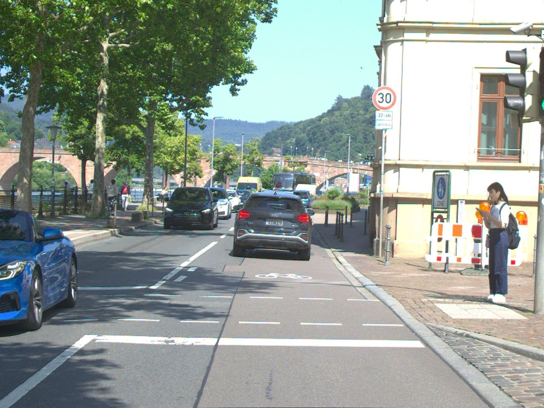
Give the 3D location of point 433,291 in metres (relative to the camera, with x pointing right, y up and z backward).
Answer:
(2.53, -1.37, -18.25)

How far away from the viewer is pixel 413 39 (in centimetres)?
2833

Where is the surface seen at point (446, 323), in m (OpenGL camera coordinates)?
(2.04, -1.38, -13.54)

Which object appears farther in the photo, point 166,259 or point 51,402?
point 166,259

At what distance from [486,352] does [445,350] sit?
0.40 m

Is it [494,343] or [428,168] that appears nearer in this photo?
[494,343]

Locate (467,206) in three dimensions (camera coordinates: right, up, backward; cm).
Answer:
(472, -5, -2811)

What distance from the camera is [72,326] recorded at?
42.1 ft

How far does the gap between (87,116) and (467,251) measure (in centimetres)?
3981

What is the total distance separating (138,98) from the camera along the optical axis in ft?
169

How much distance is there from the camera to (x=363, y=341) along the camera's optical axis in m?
11.9

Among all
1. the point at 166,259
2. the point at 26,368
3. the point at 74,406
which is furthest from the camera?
the point at 166,259

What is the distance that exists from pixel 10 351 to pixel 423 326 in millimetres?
4732

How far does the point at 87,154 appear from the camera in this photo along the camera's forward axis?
74.4 meters

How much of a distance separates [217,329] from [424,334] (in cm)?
223

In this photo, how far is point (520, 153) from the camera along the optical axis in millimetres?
28150

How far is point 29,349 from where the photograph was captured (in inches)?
432

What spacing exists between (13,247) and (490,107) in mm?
17694

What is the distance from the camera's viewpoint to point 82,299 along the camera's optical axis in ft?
48.8

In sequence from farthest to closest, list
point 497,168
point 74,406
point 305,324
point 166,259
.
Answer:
point 497,168 → point 166,259 → point 305,324 → point 74,406

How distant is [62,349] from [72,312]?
11.2 feet

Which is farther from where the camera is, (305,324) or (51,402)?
(305,324)

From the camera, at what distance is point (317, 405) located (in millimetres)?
8276
